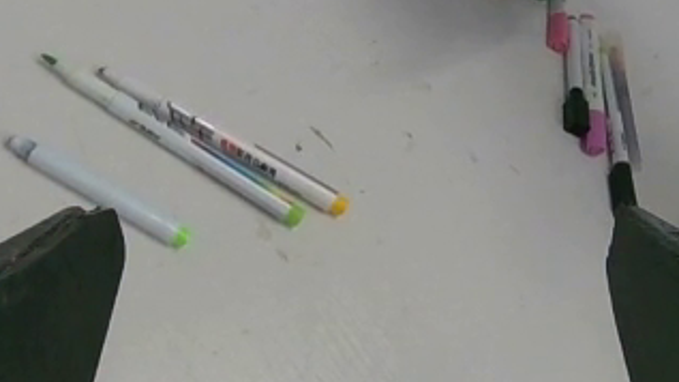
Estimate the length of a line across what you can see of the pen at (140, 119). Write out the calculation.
True size: about 13.4 cm
Endpoints: (42, 56), (298, 220)
Size in the image = sqrt((298 - 42)^2 + (220 - 56)^2) = 304 px
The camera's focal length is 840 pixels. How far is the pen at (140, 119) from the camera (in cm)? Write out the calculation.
Depth = focal length * true size / size in the image = 840 * 13.4 / 304 = 37.0 cm
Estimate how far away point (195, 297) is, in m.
0.347
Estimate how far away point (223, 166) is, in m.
0.378
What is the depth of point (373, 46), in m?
0.484
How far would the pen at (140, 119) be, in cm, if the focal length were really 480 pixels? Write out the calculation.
Depth = focal length * true size / size in the image = 480 * 13.4 / 304 = 21.2 cm
